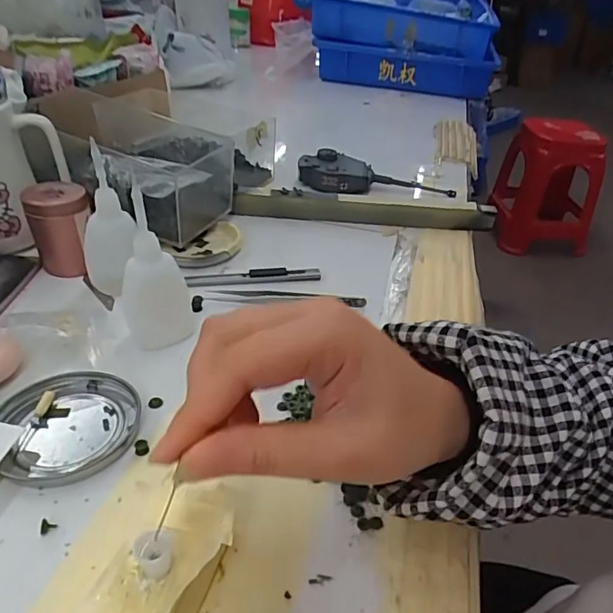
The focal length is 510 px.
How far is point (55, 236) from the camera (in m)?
0.388
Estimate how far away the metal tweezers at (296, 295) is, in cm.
41.6
